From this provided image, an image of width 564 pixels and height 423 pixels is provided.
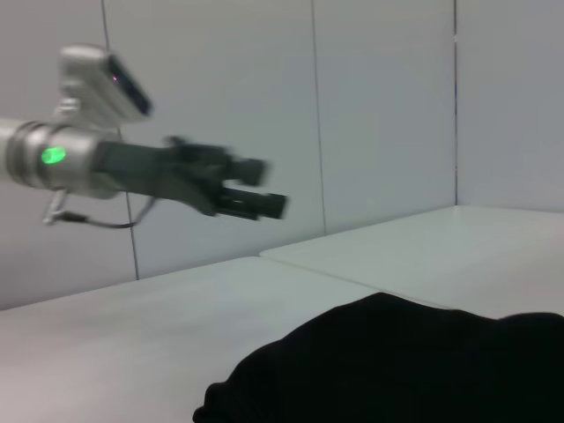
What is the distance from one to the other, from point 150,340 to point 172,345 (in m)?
0.034

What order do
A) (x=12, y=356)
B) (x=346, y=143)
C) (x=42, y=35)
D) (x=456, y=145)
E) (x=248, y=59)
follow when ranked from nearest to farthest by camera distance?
1. (x=12, y=356)
2. (x=42, y=35)
3. (x=248, y=59)
4. (x=346, y=143)
5. (x=456, y=145)

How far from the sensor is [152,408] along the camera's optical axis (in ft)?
1.496

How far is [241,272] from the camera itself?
2.814ft

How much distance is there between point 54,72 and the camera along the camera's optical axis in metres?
0.767

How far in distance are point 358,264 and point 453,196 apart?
56.3 centimetres

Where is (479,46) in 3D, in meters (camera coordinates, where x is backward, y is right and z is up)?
(-1.190, 0.424, 0.368)

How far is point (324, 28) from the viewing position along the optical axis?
1028 millimetres

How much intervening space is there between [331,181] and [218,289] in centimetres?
40.5

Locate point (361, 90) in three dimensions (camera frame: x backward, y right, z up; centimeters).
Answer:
(-110.0, 15.2, 25.2)

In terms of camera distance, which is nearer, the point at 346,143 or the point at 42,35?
the point at 42,35

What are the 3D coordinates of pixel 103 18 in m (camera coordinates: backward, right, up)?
(-0.797, -0.272, 0.287)

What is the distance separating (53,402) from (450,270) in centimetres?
54.0

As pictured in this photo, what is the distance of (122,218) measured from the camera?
850mm

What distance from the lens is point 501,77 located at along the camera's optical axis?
3.822 feet

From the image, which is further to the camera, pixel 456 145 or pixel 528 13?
pixel 456 145

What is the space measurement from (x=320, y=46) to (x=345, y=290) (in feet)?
1.712

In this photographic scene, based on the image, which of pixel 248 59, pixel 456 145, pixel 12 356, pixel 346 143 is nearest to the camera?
pixel 12 356

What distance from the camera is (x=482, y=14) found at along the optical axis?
1.172m

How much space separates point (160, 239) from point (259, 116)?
0.283m

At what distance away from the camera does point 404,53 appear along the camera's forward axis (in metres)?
1.153

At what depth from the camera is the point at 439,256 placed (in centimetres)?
85.6

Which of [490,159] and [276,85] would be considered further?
[490,159]
